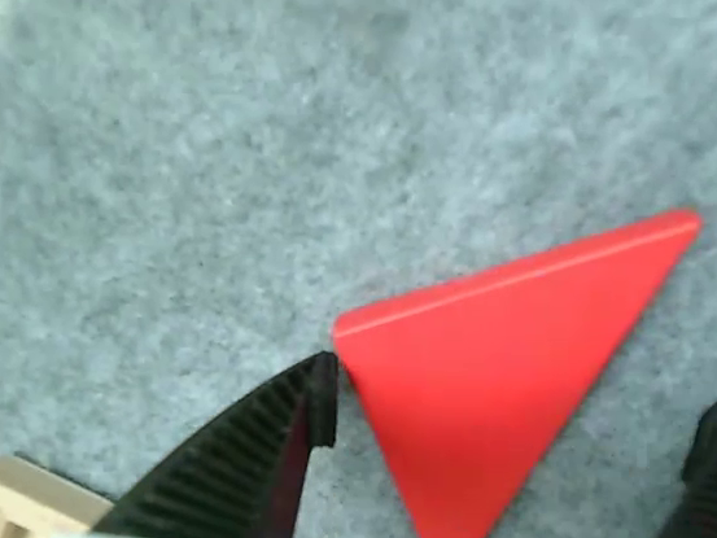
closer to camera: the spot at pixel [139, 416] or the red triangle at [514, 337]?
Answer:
red triangle at [514, 337]
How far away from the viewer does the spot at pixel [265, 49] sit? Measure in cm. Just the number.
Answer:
10.4
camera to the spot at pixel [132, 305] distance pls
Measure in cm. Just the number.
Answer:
12.7
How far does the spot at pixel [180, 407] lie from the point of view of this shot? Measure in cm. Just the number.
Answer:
13.6
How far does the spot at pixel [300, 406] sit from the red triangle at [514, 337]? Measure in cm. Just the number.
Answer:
4.1
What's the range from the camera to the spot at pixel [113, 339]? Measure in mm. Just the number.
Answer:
131
